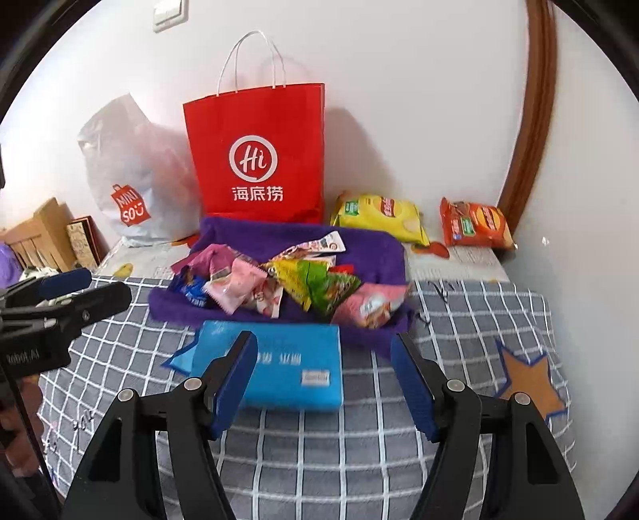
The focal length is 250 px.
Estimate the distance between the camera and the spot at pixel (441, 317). Approximately 32.6 cm.
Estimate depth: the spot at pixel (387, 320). 26.1 cm or so.
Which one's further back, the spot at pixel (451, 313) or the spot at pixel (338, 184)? The more distant is the spot at pixel (338, 184).
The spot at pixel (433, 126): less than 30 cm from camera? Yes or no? no
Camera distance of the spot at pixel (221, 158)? Maybe 35.9 cm.
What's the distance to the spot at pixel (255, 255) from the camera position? Close to 41.2 cm.
